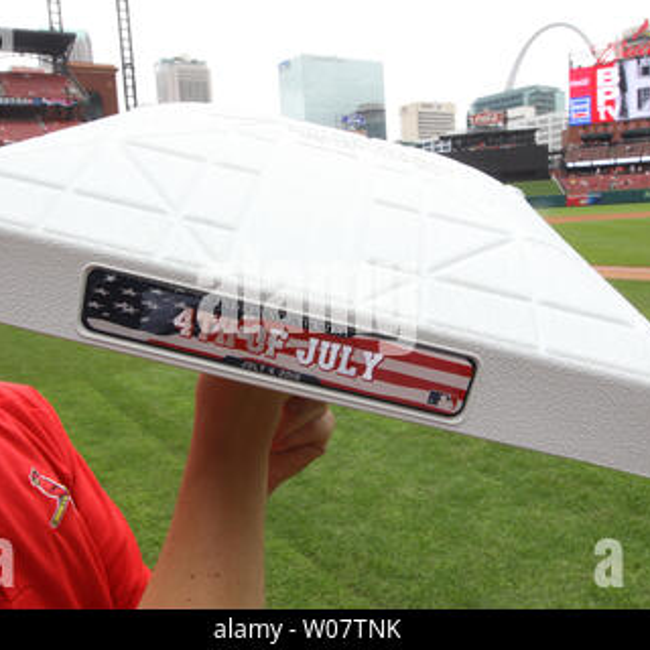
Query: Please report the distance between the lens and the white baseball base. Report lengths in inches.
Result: 13
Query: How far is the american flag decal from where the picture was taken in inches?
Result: 13
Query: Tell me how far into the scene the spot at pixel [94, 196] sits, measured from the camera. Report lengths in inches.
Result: 14
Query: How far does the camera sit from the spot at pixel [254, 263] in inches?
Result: 13
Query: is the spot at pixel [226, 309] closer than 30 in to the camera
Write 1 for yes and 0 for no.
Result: 1
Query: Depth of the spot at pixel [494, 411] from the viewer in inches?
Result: 13
